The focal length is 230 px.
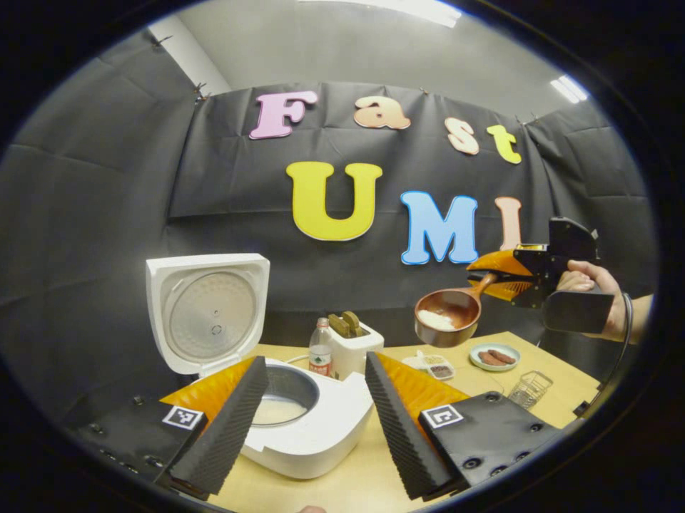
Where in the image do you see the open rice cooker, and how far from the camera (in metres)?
(288, 405), 0.425 metres

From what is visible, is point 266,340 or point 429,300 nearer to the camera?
point 429,300

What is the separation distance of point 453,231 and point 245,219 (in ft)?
2.787

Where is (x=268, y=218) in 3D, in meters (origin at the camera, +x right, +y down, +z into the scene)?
(-0.275, -0.165, 0.812)

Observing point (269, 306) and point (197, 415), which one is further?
point (269, 306)

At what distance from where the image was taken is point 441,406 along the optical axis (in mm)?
69

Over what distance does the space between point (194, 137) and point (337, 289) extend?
3.355 ft

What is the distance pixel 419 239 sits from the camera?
34.64 inches

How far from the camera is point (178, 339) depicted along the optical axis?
0.968ft

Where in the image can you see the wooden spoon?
[449, 318]

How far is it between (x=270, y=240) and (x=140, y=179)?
1.984 feet

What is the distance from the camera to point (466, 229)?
0.898 meters

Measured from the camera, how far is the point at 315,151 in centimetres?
82.2

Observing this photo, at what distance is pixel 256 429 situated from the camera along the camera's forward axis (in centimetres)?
23.9

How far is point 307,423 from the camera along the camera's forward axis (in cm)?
23.3

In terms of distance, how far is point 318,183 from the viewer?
2.694 feet

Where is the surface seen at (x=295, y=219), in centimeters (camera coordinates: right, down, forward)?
(-17.1, -15.6, 82.0)

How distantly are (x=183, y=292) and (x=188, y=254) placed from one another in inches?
23.95

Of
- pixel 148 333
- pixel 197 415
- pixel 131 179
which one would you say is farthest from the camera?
pixel 148 333
